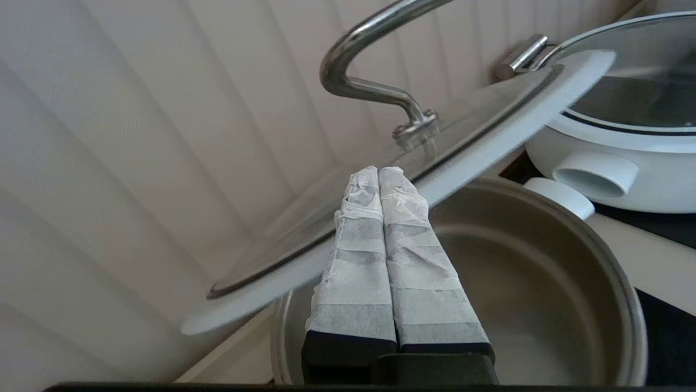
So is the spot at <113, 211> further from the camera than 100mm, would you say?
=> yep
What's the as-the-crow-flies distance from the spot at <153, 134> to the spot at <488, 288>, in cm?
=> roughly 40.2cm
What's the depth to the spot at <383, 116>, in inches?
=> roughly 19.2in
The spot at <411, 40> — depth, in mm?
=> roughly 456mm
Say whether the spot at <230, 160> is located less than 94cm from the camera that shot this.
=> yep
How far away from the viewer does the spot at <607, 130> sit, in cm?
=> roughly 38.5cm
